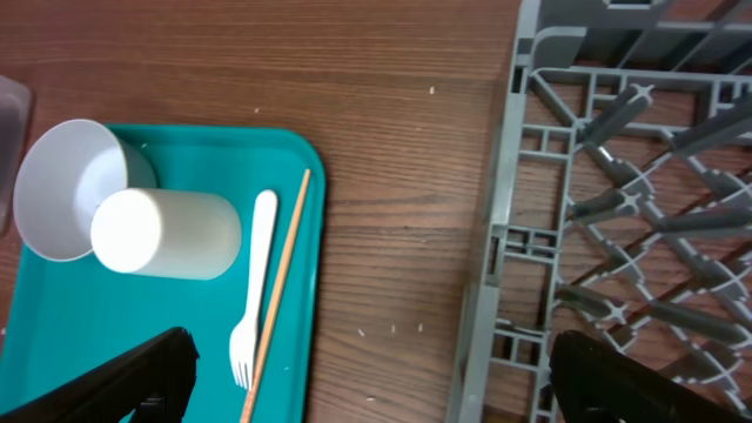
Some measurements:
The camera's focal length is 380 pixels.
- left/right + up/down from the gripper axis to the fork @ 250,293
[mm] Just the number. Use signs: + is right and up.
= -99, -117
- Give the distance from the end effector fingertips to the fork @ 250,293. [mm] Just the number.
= 235
